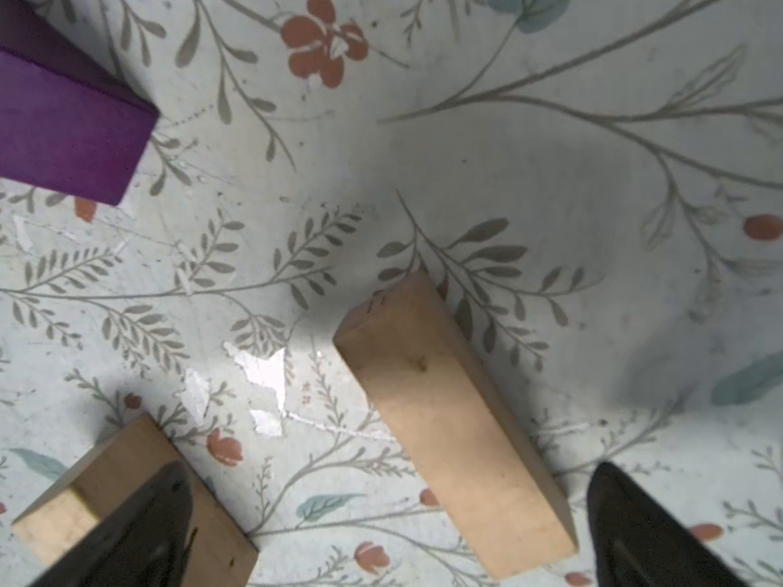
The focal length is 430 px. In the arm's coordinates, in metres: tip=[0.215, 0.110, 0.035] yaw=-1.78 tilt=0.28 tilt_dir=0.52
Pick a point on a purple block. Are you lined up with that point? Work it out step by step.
Purple block: at (19, 111)
Where the gripper would land: (397, 440)
Gap right in the image ≈ -0.083 m
Gap up in the image ≈ 0.073 m
Image right, in the arm's axes = (cos(yaw), sin(yaw)) = (cos(-1.78), sin(-1.78)) = (-0.208, -0.978)
Image up, in the arm's axes = (-sin(yaw), cos(yaw)) = (0.978, -0.208)
Move = gap right · image right + gap up · image up = -0.083 · (-0.208, -0.978) + 0.073 · (0.978, -0.208) = (0.089, 0.066) m
New position = tip + move = (0.215, 0.110) + (0.089, 0.066) = (0.304, 0.176) m
Length of the move = √(0.089² + 0.066²) = 0.111 m
Lined up (within 0.02 m)? 0.111 ≥ 0.02, so no
